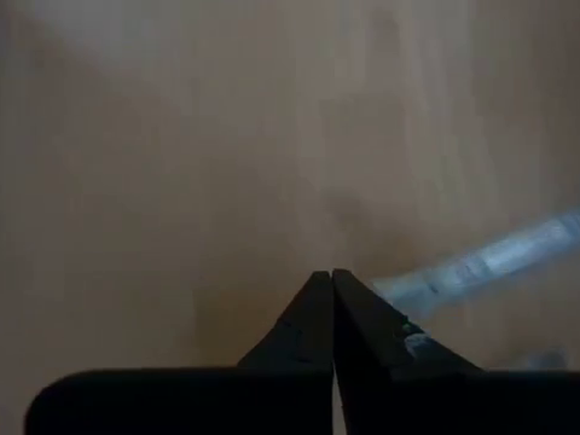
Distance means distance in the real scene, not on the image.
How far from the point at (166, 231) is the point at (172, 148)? 3.5 centimeters
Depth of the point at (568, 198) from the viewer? 12.2 centimeters
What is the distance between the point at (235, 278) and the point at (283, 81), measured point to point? 7.9 centimeters
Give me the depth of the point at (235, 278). 15.1 centimeters
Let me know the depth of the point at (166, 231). 16.2 centimeters
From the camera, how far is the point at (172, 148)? 16.5 centimeters
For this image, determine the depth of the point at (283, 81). 15.4 centimeters
